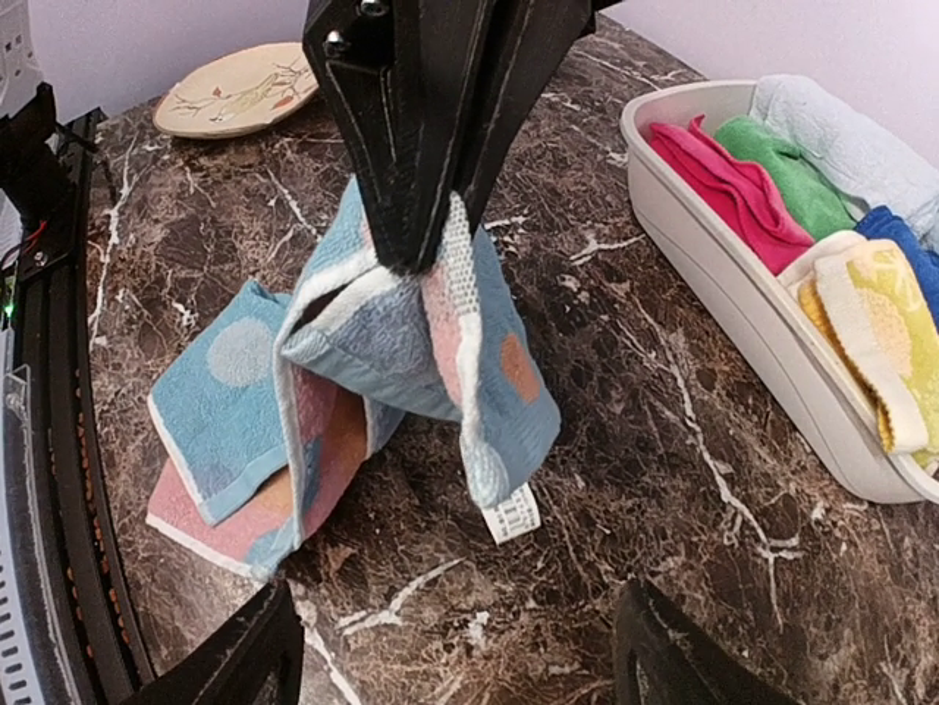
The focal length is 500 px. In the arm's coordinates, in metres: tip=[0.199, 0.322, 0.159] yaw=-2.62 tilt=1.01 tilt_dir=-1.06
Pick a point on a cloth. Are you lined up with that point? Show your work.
Cloth: pixel (738, 190)
Spot straight below the gripper: (451, 626)
Offset right in the image ≈ 0.188 m
Offset up in the image ≈ 0.237 m
Image right, in the arm's axes = (cos(yaw), sin(yaw)) = (cos(-2.62), sin(-2.62)) = (-0.867, -0.498)
Image up, in the arm's axes = (-sin(yaw), cos(yaw)) = (0.498, -0.867)
Move = offset right · image right + offset up · image up = 0.188 · (-0.867, -0.498) + 0.237 · (0.498, -0.867) = (-0.045, -0.299) m
Target = tip + move = (0.199, 0.322) + (-0.045, -0.299) = (0.154, 0.023) m
Distance to move = √((-0.045)² + (-0.299)²) = 0.302 m
Lined up (within 0.02 m)? 0.302 ≥ 0.02, so no
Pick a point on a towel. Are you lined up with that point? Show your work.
Towel: pixel (213, 403)
Spot straight below the gripper: (451, 626)
Offset right in the image ≈ -0.140 m
Offset up in the image ≈ 0.115 m
Image right, in the arm's axes = (cos(yaw), sin(yaw)) = (cos(-2.62), sin(-2.62)) = (-0.867, -0.498)
Image up, in the arm's axes = (-sin(yaw), cos(yaw)) = (0.498, -0.867)
Move = offset right · image right + offset up · image up = -0.140 · (-0.867, -0.498) + 0.115 · (0.498, -0.867) = (0.179, -0.030) m
Target = tip + move = (0.199, 0.322) + (0.179, -0.030) = (0.378, 0.292) m
Distance to move = √(0.179² + (-0.030)²) = 0.181 m
Lined up (within 0.02 m)? 0.181 ≥ 0.02, so no
